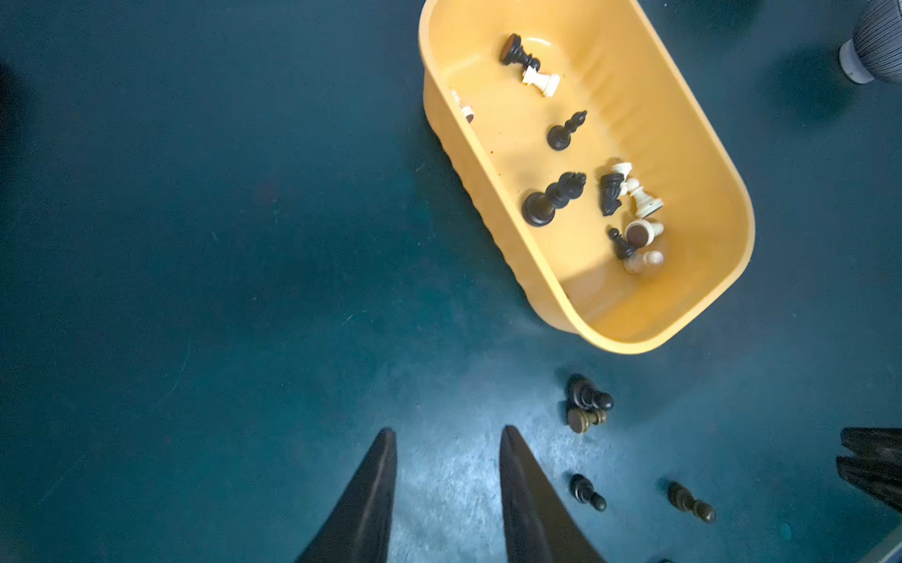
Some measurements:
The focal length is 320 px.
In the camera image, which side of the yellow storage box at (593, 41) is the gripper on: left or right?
Left

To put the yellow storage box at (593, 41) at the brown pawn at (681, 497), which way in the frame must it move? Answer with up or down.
Down

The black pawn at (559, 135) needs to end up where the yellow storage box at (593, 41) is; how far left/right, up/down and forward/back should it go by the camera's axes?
Right 0.026 m, up 0.068 m and back 0.003 m

